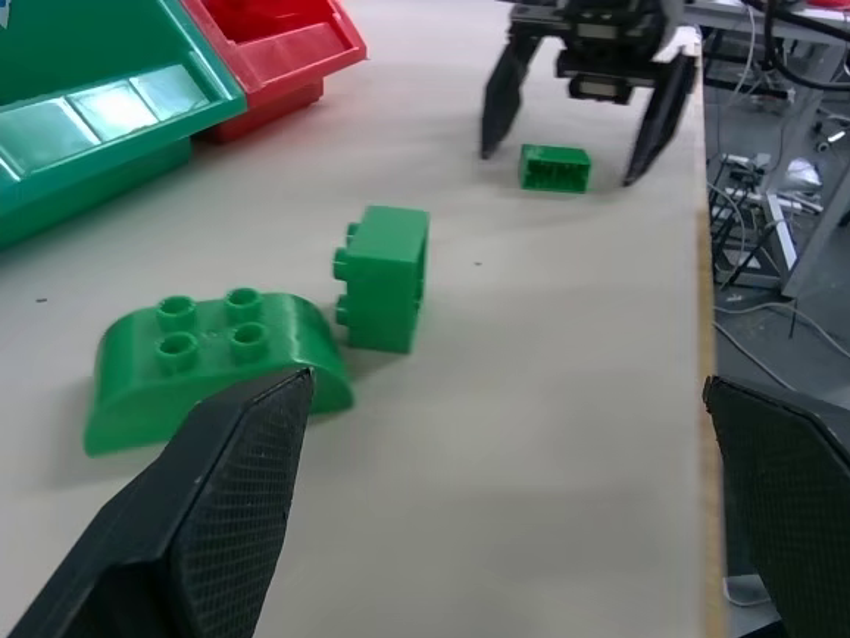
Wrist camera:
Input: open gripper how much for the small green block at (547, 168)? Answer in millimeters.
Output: 20 mm.
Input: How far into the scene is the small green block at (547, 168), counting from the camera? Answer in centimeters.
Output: 27.2 cm.
